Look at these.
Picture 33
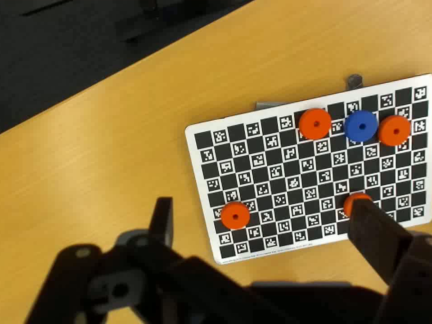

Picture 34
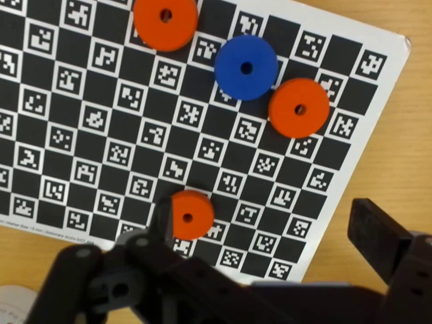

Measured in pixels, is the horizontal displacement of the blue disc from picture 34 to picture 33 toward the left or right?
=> right
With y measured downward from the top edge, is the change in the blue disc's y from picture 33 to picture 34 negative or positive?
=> negative
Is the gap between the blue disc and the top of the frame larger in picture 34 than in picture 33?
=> no
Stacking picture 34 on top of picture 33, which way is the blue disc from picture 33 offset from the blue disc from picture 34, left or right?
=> right
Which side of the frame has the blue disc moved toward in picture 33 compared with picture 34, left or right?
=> right
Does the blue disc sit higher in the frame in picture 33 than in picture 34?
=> no
